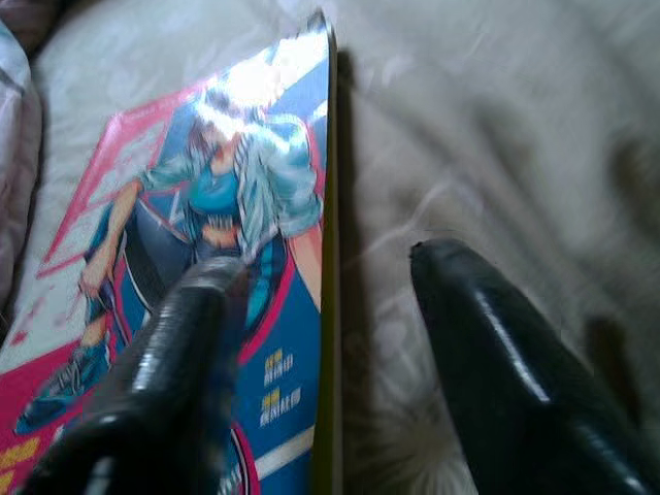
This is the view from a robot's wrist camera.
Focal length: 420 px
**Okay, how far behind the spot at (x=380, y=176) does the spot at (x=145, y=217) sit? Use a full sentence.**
From the camera, the spot at (x=145, y=217) is more distant than the spot at (x=380, y=176) by 0.031 m.

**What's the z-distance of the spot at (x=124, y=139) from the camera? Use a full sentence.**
Seen from the camera, the spot at (x=124, y=139) lies at a depth of 0.220 m.

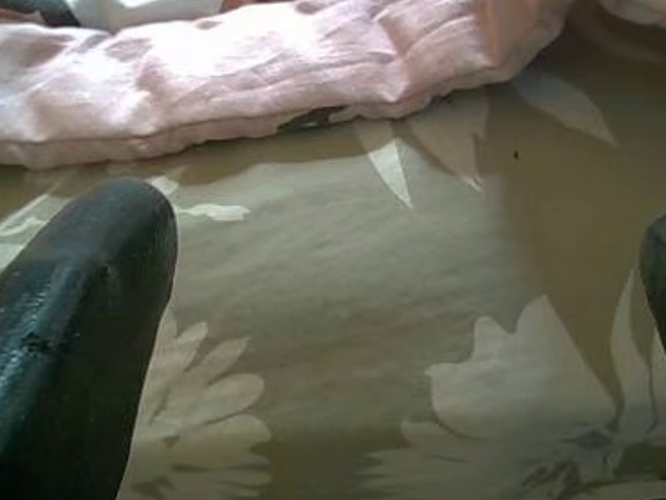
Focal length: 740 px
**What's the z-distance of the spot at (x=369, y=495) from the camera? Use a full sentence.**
Seen from the camera, the spot at (x=369, y=495) lies at a depth of 0.261 m.

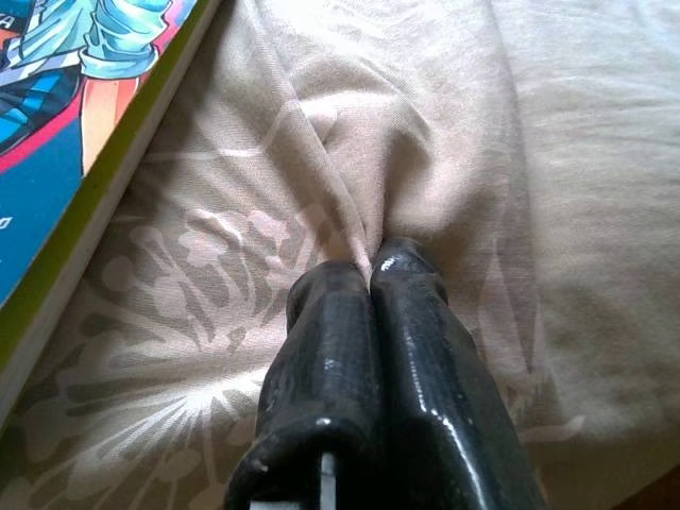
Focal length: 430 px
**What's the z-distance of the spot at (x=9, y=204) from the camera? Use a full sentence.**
Seen from the camera, the spot at (x=9, y=204) lies at a depth of 0.084 m.

